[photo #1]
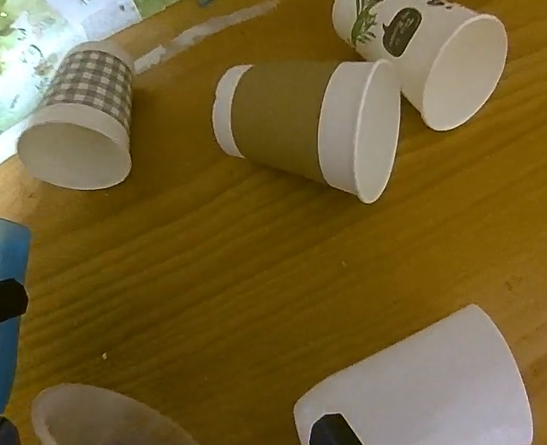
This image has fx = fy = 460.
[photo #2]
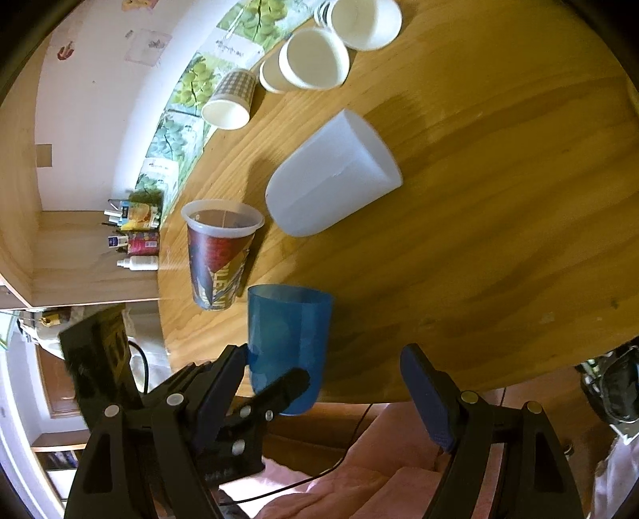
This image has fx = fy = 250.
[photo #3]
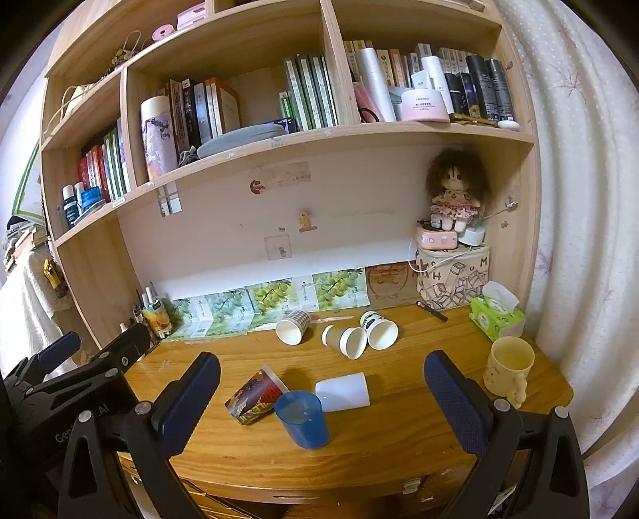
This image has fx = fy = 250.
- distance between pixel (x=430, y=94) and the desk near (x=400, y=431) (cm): 53.5
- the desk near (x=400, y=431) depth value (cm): 34.0
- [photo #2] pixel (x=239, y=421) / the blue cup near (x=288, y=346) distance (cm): 6.2
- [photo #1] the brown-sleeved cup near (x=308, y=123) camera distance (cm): 20.1
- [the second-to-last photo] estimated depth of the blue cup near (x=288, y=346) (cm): 15.8
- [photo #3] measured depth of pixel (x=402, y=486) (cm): 26.8
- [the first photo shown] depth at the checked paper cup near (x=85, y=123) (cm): 23.4
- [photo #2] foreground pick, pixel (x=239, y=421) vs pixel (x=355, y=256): pixel (x=239, y=421)
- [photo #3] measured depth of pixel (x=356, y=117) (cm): 29.5
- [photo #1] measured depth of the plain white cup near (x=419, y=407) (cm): 15.4
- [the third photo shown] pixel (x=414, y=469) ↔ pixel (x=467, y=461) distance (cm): 8.5
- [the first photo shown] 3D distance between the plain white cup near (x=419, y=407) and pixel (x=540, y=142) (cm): 17.6
